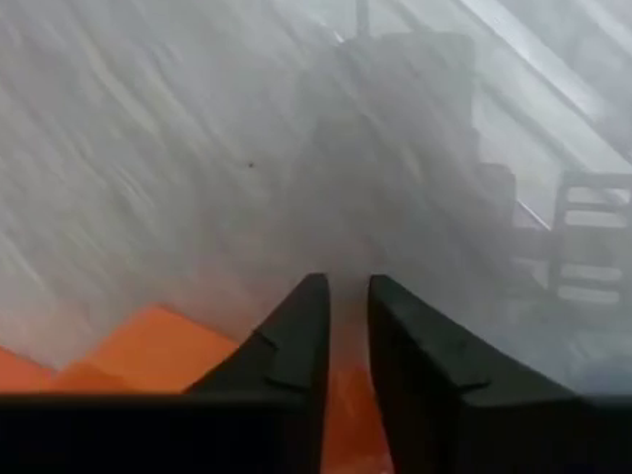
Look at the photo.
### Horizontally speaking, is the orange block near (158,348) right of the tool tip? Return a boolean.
false

